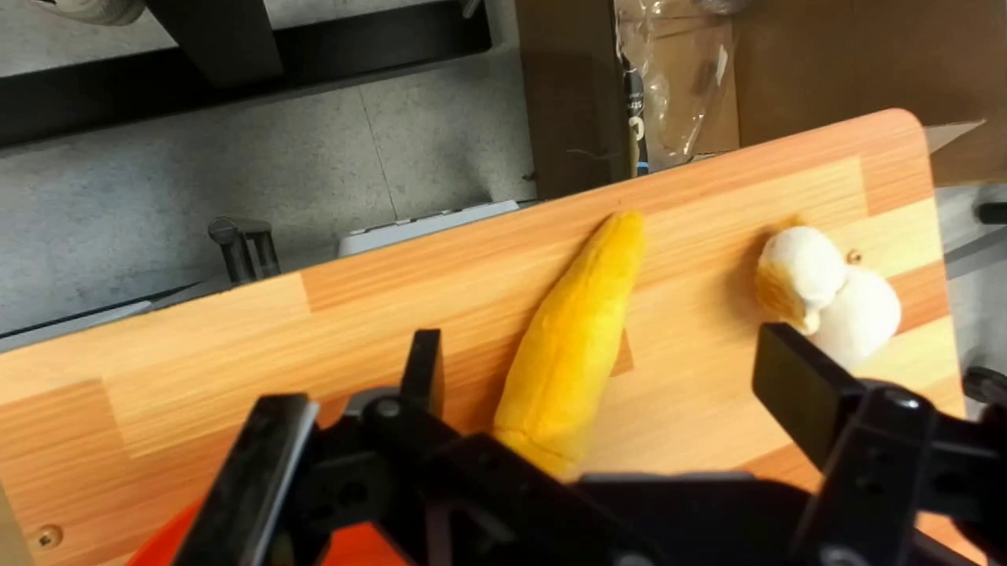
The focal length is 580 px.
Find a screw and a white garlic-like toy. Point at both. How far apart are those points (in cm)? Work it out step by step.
Screw: at (386, 406), depth ≈ 11.3 cm
White garlic-like toy: at (861, 315), depth ≈ 22.9 cm
Difference in the image plane ≈ 16.6 cm
Depth difference = 22.9 − 11.3 = 11.6 cm
Total distance = √(difference in the image plane² + depth difference²) = √(16.6² + 11.6²) = 20.3 cm
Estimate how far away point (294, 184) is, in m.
0.753
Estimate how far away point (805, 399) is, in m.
0.131
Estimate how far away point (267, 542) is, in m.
0.078
